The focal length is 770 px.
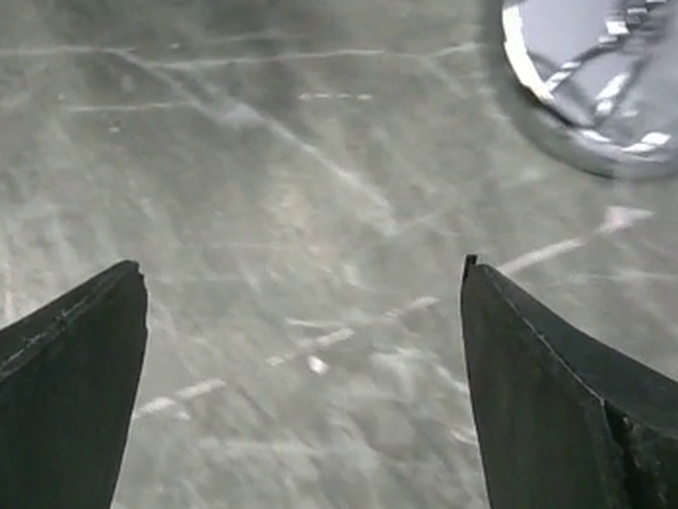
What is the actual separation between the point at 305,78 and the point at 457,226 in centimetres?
10.1

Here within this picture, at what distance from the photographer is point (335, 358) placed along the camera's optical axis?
34.6 cm

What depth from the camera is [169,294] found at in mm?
343

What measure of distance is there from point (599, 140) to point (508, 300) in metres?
0.260

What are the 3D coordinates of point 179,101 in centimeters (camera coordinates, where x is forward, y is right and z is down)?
(35.7, -7.6, -7.2)

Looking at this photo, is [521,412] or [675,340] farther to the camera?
[675,340]

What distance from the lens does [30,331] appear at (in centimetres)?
10.7

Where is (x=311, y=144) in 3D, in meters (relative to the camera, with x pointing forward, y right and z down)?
(0.360, -0.013, -0.052)

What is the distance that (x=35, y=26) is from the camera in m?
0.356

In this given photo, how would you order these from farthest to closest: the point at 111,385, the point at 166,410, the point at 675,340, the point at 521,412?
1. the point at 675,340
2. the point at 166,410
3. the point at 111,385
4. the point at 521,412

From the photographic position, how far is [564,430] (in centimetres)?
8.6

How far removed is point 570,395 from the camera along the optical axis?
8.7 centimetres

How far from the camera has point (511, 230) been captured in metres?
0.363

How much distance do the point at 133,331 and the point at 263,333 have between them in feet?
0.674

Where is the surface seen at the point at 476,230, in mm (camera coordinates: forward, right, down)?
(361, 65, -12)

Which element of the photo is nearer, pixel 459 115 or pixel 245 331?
pixel 245 331

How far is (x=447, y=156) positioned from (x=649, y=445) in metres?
0.305

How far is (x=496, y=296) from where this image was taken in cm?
12.7

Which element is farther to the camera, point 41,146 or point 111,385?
point 41,146

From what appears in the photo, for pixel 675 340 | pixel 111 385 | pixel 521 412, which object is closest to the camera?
pixel 521 412

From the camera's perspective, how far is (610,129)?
0.358m

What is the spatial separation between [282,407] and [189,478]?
4.9 cm

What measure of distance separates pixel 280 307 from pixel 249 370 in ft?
0.099
